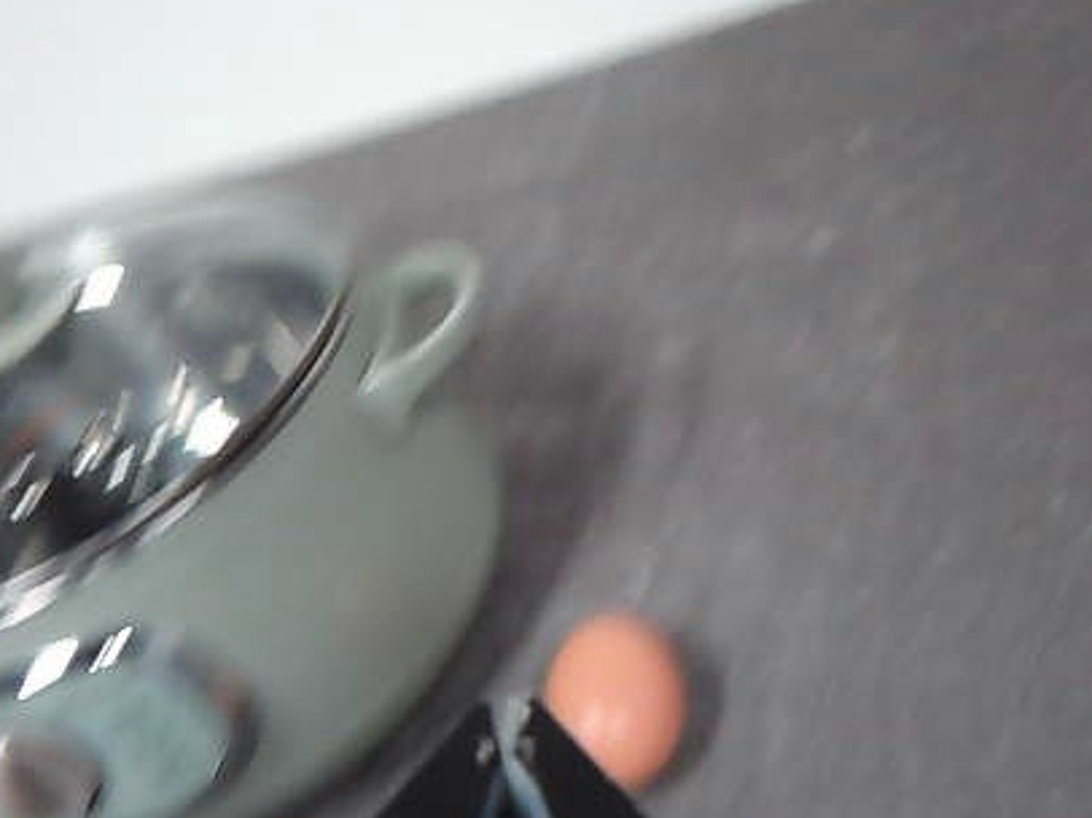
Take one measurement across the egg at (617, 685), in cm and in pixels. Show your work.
Actual span ≈ 4.8 cm
Edge pixels: (568, 636), (679, 746)
Apparent span = √((679 - 568)² + (746 - 636)²) = 156 px
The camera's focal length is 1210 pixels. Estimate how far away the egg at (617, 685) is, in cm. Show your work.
Distance = focal length · actual span / apparent span = 1210 · 4.8 / 156 = 37.2 cm
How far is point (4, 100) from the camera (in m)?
0.903
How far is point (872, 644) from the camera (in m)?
0.376
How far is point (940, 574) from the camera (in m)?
0.385
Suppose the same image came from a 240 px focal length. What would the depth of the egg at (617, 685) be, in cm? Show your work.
Distance = focal length · actual span / apparent span = 240 · 4.8 / 156 = 7.4 cm
